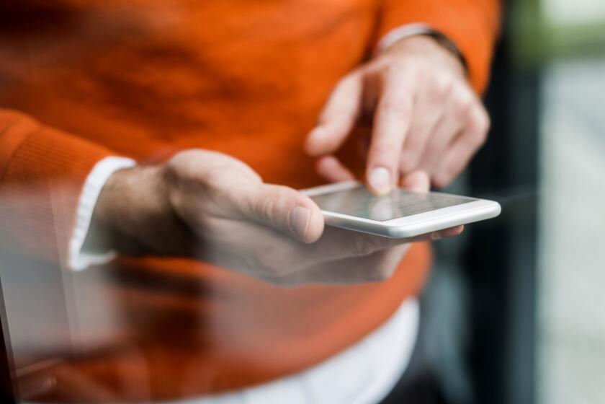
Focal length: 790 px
[request] the white shirt cuff seen at (88, 211) further from lens than the point at (447, 275)
Return a boolean.
[reply] False
[request] What distance separates the white smartphone from the camera in inches? Round it.
[reply] Approx. 19 inches
[request] How long would a straight line from the white smartphone seen at (397, 210) to the point at (328, 33) be in inches? Round it.
[reply] Approx. 7 inches
[request] How far away from the viewer does the point at (551, 231) sit in inches? Round it.
[reply] Approx. 27 inches
[request] whether the point at (69, 29) is farther from the viewer than the point at (328, 33)
Return a boolean.
[reply] False
[request] Tell me how far it is between the white shirt cuff seen at (88, 211) and the point at (551, 231). [inches] Round it.
[reply] Approx. 16 inches
[request] I want to know how far the point at (69, 29) is from the point at (447, 275). [inches] Round it.
[reply] Approx. 16 inches
